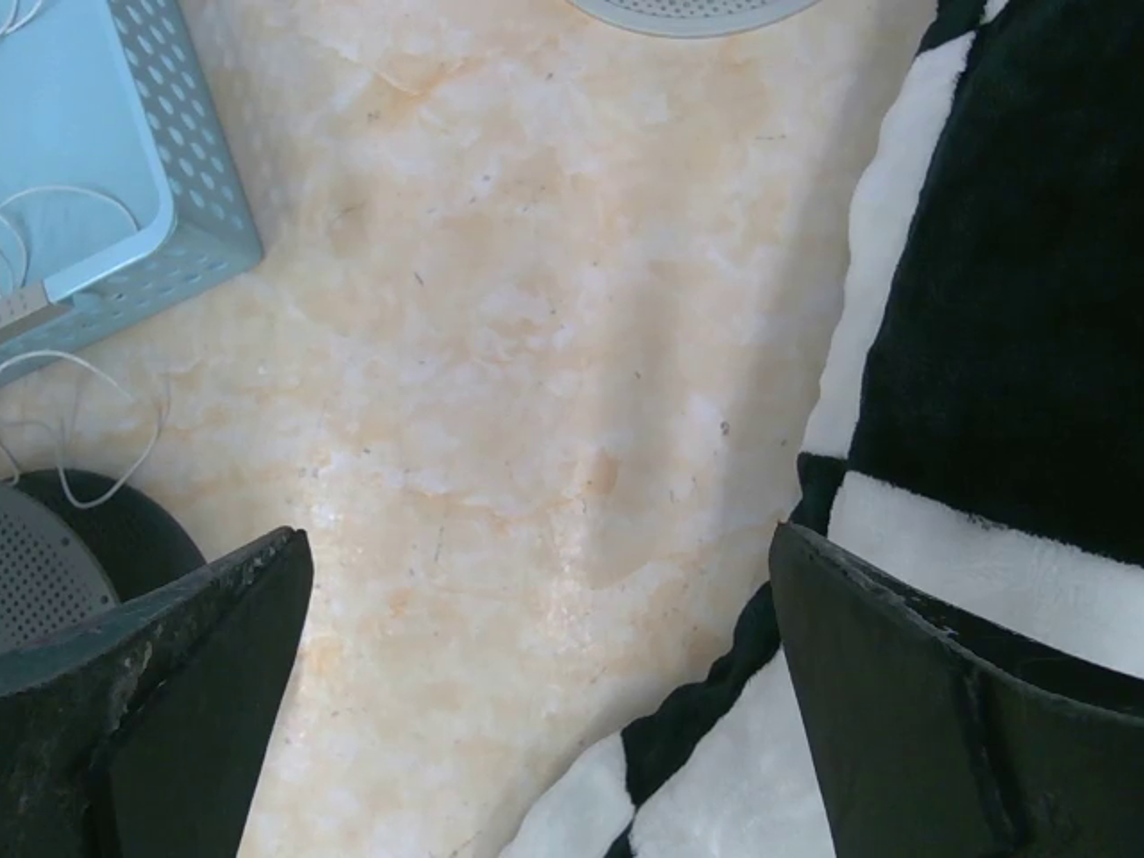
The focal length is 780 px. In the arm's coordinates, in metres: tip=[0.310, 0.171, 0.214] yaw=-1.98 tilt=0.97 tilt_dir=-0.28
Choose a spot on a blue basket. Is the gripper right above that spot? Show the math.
Blue basket: at (93, 117)
Where the gripper would land: (633, 521)
Gap right in the image ≈ -0.276 m
Gap up in the image ≈ 0.206 m
Image right, in the arm's axes = (cos(yaw), sin(yaw)) = (cos(-1.98), sin(-1.98)) = (-0.398, -0.917)
Image up, in the arm's axes = (-sin(yaw), cos(yaw)) = (0.917, -0.398)
Move = gap right * image right + gap up * image up = -0.276 * (-0.398, -0.917) + 0.206 * (0.917, -0.398) = (0.299, 0.171) m
New position = tip + move = (0.310, 0.171) + (0.299, 0.171) = (0.609, 0.342) m
Length of the move = sqrt(0.299^2 + 0.171^2) = 0.344 m
Lined up (within 0.02 m)? 0.344 >= 0.02, so no
